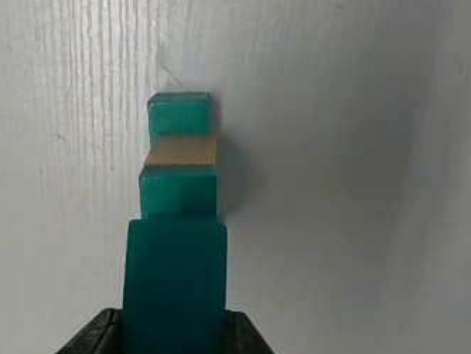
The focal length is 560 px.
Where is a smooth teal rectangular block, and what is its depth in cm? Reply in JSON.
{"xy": [184, 191], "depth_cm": 17.9}
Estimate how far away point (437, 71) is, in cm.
24.0
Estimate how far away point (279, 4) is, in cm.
23.3
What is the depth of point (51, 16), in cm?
24.0
